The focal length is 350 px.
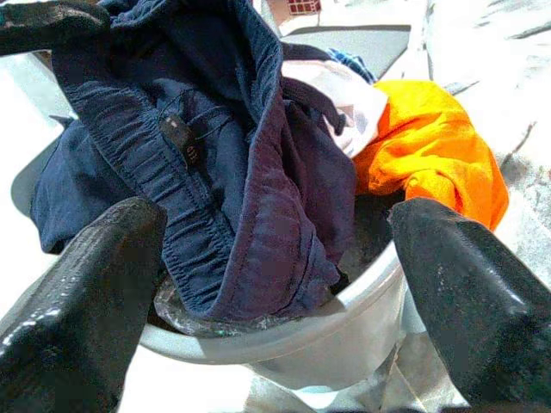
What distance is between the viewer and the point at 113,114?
0.682 feet

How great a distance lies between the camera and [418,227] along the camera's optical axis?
0.288 ft

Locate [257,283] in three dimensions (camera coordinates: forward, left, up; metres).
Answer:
(0.158, 0.008, -0.036)

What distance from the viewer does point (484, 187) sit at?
241 millimetres

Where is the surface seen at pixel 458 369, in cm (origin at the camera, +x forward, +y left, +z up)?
(7.1, -3.7, -3.4)

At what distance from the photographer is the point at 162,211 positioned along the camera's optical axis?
103 mm

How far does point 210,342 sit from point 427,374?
0.63 meters

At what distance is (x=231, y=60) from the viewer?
0.721 ft

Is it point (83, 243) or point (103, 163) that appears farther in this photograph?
point (103, 163)

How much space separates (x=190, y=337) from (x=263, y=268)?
0.299 feet

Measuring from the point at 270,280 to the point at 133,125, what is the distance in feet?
0.41

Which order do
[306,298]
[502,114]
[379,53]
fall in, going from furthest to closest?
[502,114], [379,53], [306,298]

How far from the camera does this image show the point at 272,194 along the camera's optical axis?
0.531ft

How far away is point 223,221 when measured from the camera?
197 mm

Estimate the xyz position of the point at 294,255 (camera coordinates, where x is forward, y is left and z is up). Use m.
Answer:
(0.168, -0.009, -0.024)

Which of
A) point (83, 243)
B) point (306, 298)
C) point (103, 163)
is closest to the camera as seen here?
point (83, 243)

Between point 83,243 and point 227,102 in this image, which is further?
point 227,102

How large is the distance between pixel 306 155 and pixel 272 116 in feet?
0.16

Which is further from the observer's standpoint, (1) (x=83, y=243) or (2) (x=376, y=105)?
(2) (x=376, y=105)

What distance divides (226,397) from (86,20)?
80.6cm

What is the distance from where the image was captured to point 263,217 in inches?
6.21

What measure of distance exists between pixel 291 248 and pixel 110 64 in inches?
6.78

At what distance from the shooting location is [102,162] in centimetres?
23.7
